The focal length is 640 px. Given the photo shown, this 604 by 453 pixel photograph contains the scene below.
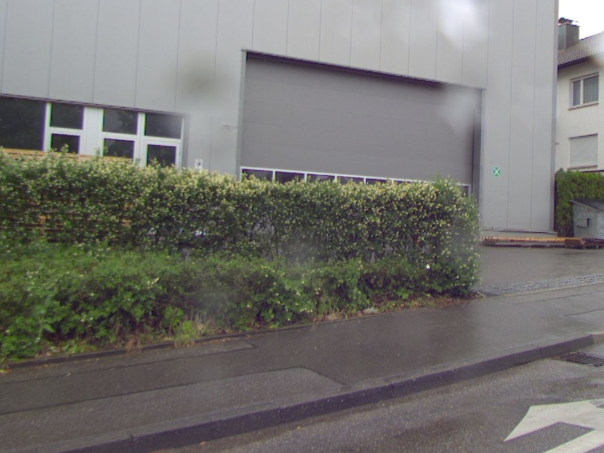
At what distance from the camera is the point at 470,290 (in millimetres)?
8831

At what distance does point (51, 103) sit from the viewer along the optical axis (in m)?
16.0

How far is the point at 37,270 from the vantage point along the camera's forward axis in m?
6.43

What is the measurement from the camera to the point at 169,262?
708cm

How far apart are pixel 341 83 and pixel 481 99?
4909mm

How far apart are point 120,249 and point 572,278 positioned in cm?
770

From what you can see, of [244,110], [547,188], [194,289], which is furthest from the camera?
[547,188]

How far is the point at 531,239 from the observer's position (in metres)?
20.8

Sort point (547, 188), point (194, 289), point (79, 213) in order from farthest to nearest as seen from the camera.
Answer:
point (547, 188) > point (79, 213) > point (194, 289)

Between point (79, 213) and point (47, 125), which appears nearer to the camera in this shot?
point (79, 213)

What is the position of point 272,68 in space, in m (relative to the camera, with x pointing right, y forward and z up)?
(-0.82, 18.27, 4.37)

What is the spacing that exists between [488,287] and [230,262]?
462 centimetres

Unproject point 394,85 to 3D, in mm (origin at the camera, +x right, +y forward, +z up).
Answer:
(2908, 19612, 4277)

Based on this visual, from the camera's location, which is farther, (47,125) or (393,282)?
(47,125)

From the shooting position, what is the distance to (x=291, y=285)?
278 inches

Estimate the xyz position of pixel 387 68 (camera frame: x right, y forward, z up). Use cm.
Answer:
(261, 1901, 461)

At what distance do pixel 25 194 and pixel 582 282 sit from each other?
8546mm

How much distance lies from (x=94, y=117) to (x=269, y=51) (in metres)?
4.96

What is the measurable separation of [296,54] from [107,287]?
1315 centimetres

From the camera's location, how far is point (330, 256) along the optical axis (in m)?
8.23

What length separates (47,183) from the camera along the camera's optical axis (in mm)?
7148

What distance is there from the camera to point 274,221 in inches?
315

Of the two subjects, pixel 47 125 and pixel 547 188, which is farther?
pixel 547 188
